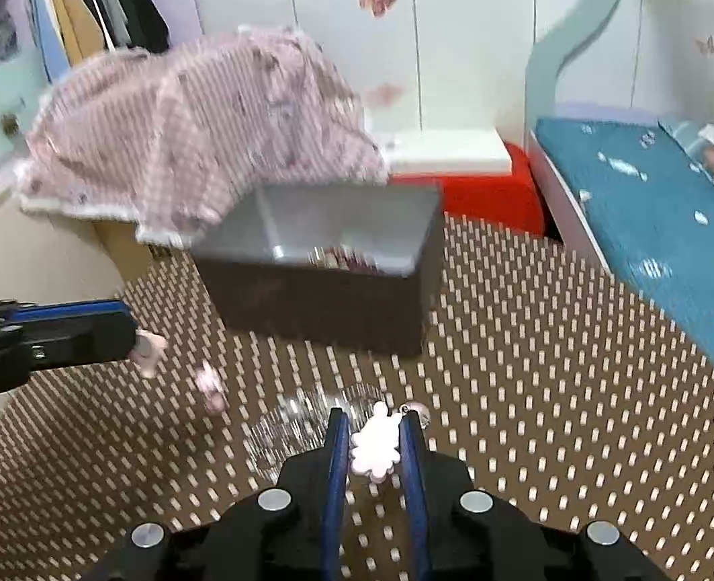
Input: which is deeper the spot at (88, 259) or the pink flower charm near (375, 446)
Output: the spot at (88, 259)
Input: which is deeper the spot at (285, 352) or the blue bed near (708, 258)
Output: the blue bed near (708, 258)
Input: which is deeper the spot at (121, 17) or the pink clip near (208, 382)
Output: the spot at (121, 17)
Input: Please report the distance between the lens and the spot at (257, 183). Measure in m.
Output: 0.304 m
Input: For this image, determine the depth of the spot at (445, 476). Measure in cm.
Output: 8.7 cm
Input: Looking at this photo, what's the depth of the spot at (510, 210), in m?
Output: 1.194 m
